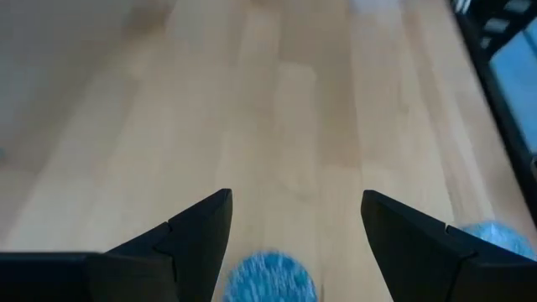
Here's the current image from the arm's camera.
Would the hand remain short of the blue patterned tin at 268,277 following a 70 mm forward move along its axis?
No.
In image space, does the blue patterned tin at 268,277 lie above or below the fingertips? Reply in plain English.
The blue patterned tin at 268,277 appears below the fingertips in the picture.
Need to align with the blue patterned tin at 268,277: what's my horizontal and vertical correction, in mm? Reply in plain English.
I'd say 12 mm left and 85 mm down.
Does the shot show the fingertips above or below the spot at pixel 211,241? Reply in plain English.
In the shot, the fingertips are above the spot at pixel 211,241.
